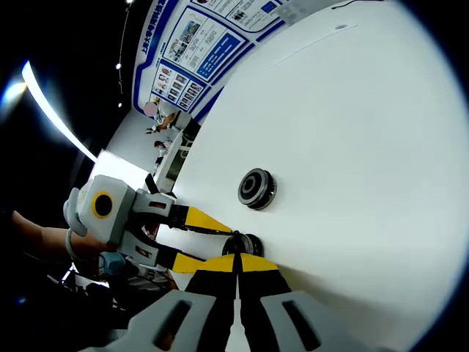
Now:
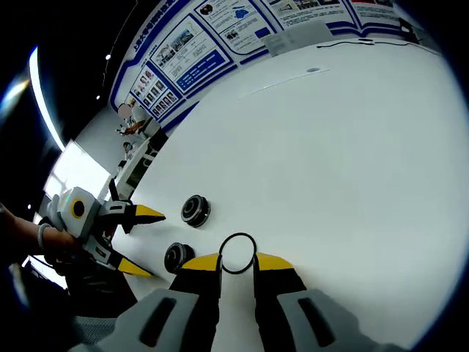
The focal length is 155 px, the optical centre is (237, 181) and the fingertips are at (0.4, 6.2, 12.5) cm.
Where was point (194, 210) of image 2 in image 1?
[257, 188]
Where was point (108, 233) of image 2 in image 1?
[150, 231]
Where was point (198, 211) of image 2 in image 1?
[263, 189]
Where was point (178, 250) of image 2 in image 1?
[240, 241]
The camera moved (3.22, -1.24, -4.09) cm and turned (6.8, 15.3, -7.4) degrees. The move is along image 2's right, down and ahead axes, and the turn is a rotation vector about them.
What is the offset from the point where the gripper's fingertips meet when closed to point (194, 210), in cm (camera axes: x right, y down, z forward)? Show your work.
Match in image 1: (257, 188)
Lens distortion: too large to triangulate
Depth by eye ≈ 19.3 cm
Right of the camera ≈ -5.5 cm
Down from the camera ≈ 3.7 cm
From the fingertips = (right, down, depth) − fingertips = (-5.5, 3.7, 19.3) − (0.4, 6.2, 12.5) = (-5.9, -2.5, 6.8) cm
Would closing now pinch that exact spot? no
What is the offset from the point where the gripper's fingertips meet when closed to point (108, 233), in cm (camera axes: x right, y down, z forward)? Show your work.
Match in image 1: (150, 231)
Lens distortion: too large to triangulate
Depth by eye ≈ 19.2 cm
Right of the camera ≈ -22.7 cm
Down from the camera ≈ 9.2 cm
From the fingertips = (right, down, depth) − fingertips = (-22.7, 9.2, 19.2) − (0.4, 6.2, 12.5) = (-23.1, 3.0, 6.7) cm
Would closing now pinch that exact spot? no
